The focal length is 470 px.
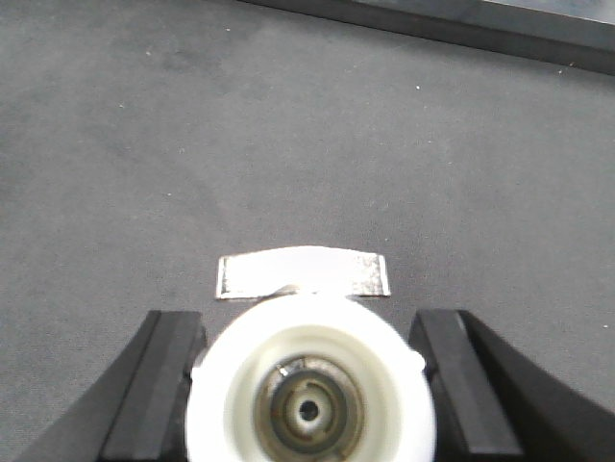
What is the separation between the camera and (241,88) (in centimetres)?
69.7

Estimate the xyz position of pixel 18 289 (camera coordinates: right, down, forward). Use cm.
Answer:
(-30.0, 7.6, 50.0)

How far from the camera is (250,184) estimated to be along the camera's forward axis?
593 millimetres

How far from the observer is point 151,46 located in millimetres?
747

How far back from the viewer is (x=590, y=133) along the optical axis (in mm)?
662

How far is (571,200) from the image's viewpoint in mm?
592

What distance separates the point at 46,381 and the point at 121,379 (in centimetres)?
43.0

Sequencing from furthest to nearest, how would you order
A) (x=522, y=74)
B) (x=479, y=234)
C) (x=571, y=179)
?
(x=522, y=74), (x=571, y=179), (x=479, y=234)

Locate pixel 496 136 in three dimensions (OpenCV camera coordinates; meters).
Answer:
(0.259, -0.109, 0.654)

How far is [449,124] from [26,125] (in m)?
0.572

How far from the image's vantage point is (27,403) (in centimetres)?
43.6

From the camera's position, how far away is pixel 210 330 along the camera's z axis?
47.0 cm

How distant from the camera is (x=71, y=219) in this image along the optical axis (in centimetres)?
55.3

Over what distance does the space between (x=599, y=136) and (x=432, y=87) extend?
235 mm

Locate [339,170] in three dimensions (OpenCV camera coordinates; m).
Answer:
(0.042, -0.058, 0.612)

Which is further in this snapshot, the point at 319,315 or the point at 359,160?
the point at 359,160

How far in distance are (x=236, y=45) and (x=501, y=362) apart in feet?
2.433

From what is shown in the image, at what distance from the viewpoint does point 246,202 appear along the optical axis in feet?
1.892

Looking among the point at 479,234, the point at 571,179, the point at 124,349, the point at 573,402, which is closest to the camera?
the point at 573,402

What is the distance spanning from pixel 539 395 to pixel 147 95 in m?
0.685

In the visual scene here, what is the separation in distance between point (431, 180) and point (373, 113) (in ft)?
0.456

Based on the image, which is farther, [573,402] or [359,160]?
[359,160]

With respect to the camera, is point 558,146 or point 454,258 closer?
point 454,258
